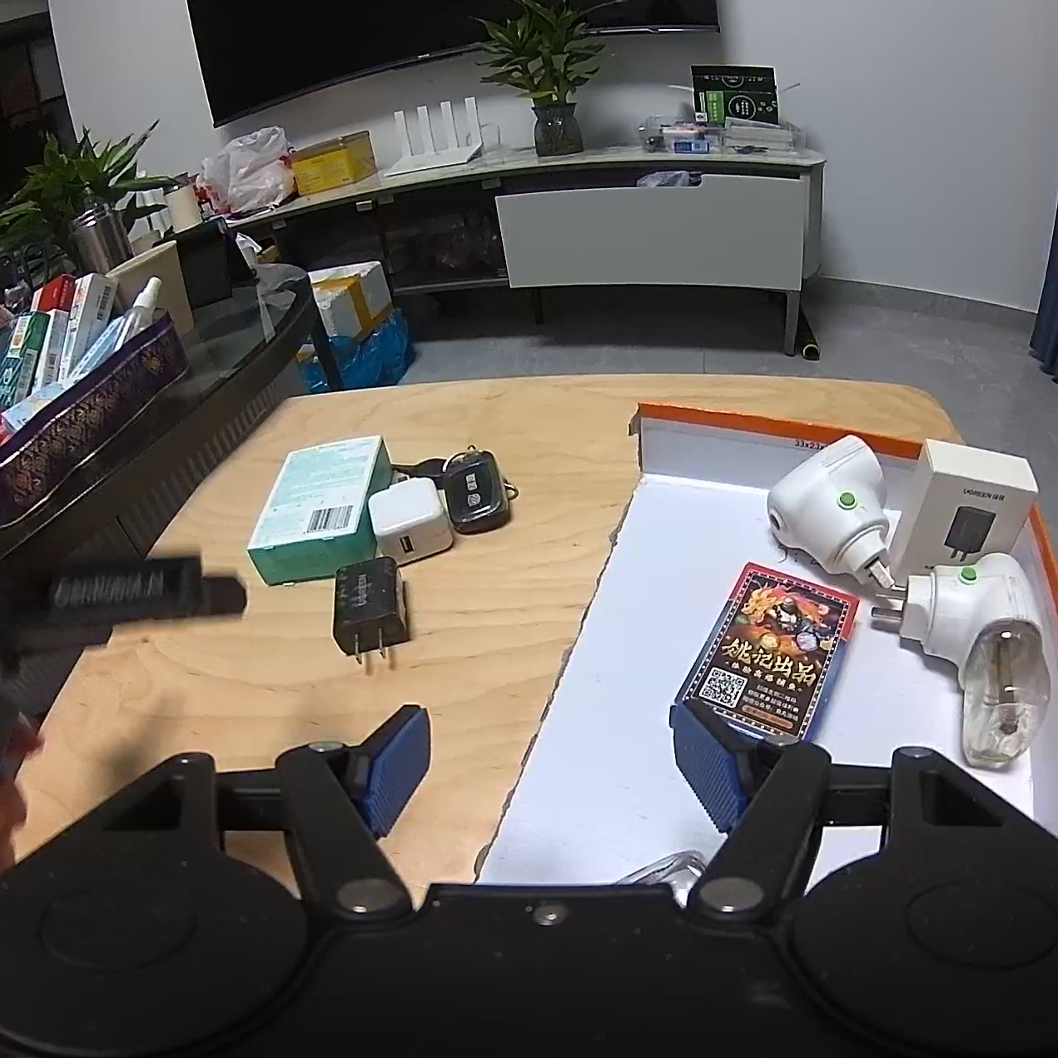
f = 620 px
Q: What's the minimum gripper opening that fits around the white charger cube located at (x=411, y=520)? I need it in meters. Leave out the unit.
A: 0.041
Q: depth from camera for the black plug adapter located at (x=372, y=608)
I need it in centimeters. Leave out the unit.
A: 29.5
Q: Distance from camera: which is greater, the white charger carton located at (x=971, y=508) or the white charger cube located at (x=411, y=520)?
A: white charger cube
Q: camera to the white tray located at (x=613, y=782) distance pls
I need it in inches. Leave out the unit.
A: 9.3
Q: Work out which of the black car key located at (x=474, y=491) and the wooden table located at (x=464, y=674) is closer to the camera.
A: wooden table
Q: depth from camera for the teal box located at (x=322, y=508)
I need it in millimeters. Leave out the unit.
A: 342
